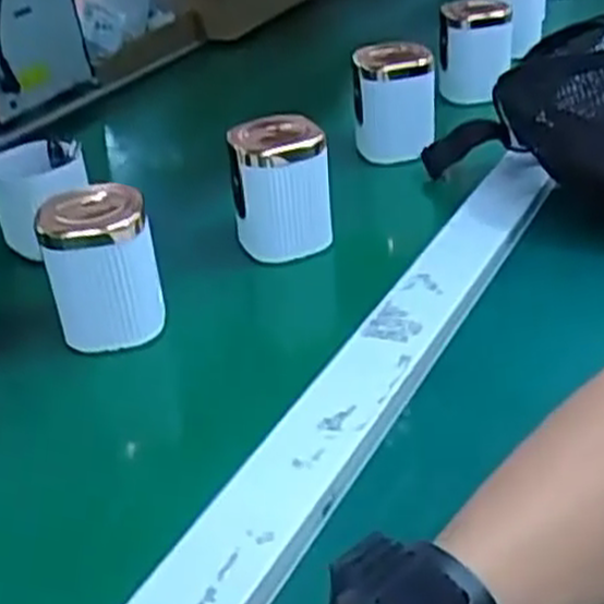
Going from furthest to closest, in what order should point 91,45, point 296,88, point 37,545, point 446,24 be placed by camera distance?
point 296,88 → point 91,45 → point 446,24 → point 37,545

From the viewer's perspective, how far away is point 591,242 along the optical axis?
51.2 cm

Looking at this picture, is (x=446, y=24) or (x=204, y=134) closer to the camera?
(x=446, y=24)

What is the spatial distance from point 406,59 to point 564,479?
1.292 feet

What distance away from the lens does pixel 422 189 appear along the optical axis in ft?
2.040

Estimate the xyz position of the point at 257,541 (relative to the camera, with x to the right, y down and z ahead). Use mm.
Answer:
(-17, 92, 337)

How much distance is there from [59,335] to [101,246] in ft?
0.221

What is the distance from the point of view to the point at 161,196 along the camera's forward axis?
0.907m

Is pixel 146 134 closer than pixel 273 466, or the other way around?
pixel 273 466

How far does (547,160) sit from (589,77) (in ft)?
0.191

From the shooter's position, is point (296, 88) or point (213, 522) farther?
point (296, 88)

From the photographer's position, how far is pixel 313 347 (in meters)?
0.545

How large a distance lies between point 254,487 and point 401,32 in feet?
2.938

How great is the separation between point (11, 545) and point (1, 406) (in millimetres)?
73

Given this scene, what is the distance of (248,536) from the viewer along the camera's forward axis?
33.8 centimetres

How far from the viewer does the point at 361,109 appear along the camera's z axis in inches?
25.11

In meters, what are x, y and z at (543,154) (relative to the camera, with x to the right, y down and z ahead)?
(0.155, -0.095, 0.564)

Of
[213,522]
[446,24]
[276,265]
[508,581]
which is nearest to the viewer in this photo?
[508,581]

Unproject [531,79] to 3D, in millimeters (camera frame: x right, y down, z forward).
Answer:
(145, -141, 556)

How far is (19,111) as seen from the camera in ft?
2.397

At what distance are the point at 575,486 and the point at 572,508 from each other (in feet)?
0.034

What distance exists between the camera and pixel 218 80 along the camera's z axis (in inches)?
36.39

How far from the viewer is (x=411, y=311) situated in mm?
457
